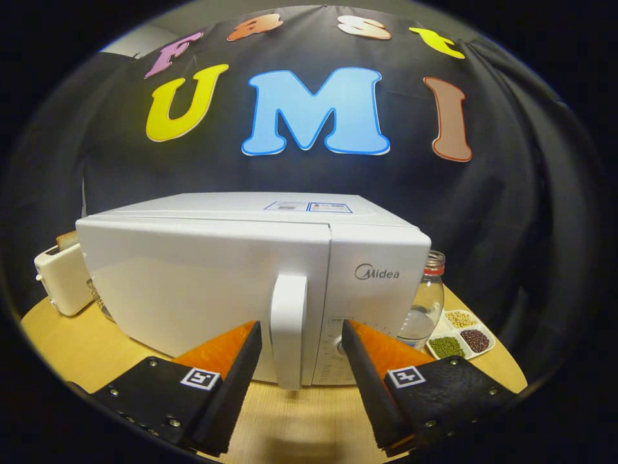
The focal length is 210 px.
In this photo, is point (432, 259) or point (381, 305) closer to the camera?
point (381, 305)

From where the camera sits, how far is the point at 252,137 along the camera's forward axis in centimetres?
44.5

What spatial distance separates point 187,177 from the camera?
0.481m

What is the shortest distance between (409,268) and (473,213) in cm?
48.2

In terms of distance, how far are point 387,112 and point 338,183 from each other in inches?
9.28

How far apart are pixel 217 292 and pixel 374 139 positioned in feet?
1.490

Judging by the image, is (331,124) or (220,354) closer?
(220,354)

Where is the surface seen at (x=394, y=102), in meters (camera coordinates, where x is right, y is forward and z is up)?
(0.204, 0.379, 0.356)

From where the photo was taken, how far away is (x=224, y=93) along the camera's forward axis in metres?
0.417

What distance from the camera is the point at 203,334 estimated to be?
0.490 feet

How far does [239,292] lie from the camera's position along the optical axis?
0.128 m

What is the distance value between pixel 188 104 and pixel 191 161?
223 millimetres

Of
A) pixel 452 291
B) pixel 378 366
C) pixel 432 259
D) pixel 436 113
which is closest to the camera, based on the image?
pixel 378 366

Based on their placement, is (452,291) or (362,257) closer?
(362,257)

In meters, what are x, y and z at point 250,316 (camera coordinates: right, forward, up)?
(-0.041, 0.135, -0.069)

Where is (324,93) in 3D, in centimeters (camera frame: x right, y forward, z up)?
(3.8, 39.5, 37.6)

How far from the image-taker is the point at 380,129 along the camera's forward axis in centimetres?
40.4

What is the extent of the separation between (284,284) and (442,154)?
1.653 feet

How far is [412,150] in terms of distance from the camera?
408 mm

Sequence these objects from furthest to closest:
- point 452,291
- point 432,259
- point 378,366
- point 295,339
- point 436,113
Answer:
point 452,291, point 436,113, point 432,259, point 295,339, point 378,366

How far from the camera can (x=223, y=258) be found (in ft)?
0.394

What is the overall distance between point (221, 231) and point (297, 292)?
5.9 cm

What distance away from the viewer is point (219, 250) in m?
0.119
